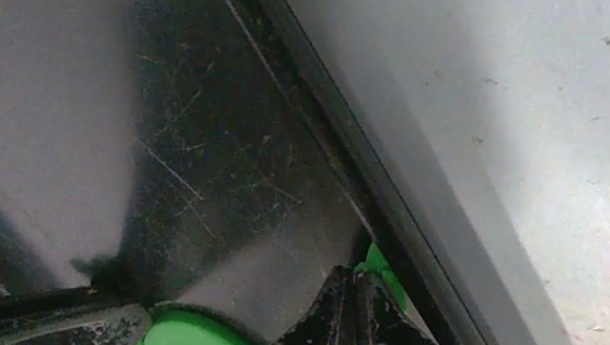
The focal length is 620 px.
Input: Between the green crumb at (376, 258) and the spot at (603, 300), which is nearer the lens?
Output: spot at (603, 300)
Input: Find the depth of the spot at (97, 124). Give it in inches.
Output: 6.8
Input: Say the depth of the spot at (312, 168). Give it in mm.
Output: 140
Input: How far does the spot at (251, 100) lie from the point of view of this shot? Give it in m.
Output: 0.139
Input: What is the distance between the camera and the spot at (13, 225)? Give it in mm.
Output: 233
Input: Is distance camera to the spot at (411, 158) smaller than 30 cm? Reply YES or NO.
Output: YES.
